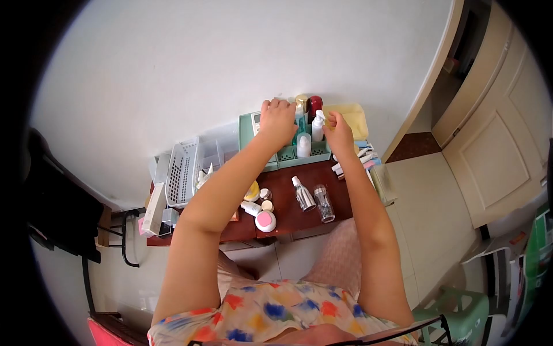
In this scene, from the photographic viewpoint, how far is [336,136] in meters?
0.423

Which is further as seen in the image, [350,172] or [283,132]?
[350,172]

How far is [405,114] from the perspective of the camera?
26.22 inches

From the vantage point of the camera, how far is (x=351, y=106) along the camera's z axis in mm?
620

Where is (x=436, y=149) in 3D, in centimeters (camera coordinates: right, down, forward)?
(134.4, -27.5, 122.3)

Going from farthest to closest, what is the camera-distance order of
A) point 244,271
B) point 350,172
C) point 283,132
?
point 244,271 → point 350,172 → point 283,132

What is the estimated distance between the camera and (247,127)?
0.554 meters

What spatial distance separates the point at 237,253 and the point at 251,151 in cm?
79.2

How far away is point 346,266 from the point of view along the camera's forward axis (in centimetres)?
45.2

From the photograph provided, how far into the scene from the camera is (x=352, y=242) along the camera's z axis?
469mm

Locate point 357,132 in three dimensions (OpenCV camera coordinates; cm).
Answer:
(27.3, -19.4, 68.9)

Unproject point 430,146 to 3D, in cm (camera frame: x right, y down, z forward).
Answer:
(124.5, -29.5, 122.3)

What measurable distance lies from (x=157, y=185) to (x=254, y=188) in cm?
38.7

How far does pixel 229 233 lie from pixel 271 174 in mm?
248

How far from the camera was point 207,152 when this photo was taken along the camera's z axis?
2.074ft

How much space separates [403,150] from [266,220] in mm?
1265

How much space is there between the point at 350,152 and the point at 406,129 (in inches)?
24.04

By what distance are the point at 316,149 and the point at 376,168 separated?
22.7 centimetres

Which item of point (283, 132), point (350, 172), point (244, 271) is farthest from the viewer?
point (244, 271)

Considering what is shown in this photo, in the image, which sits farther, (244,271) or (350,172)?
(244,271)

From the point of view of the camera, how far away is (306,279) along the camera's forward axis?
0.518m

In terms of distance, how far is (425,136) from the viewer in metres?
1.279

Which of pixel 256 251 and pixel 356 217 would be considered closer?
pixel 356 217
